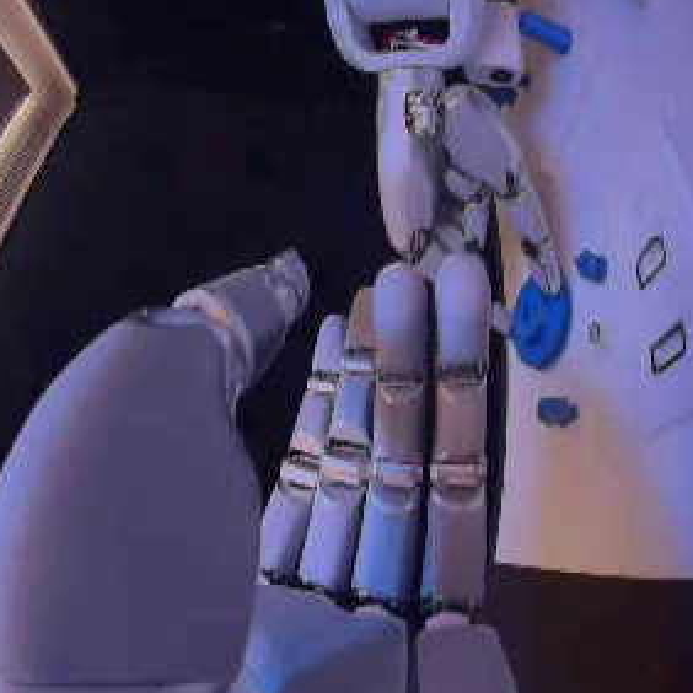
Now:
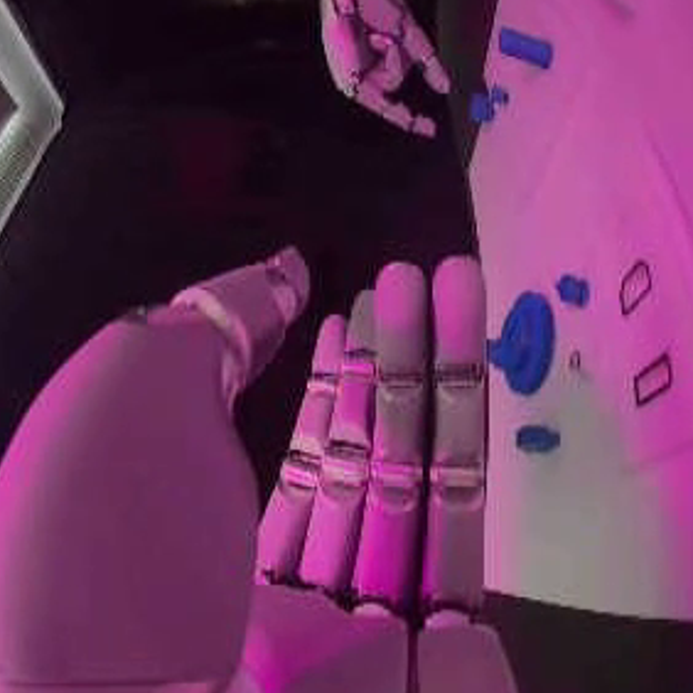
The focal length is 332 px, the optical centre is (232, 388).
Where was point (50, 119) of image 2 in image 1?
[64, 101]
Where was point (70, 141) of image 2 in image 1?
[84, 122]
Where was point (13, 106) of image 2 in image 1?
[26, 89]
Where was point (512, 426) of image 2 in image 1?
[532, 399]
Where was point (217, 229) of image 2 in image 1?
[233, 209]
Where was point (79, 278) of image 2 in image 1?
[95, 258]
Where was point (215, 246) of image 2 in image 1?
[231, 226]
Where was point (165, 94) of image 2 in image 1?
[180, 76]
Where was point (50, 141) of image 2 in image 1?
[64, 123]
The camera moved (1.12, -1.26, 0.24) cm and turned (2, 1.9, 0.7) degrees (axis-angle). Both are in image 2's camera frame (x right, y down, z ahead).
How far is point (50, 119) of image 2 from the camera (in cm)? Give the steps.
Same point in image 1: (64, 101)
Lens distortion: too large to triangulate
Depth by eye ≈ 125.1 cm
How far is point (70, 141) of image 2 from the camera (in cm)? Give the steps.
Same point in image 1: (84, 122)
Lens distortion: too large to triangulate
Depth by eye ≈ 118.9 cm
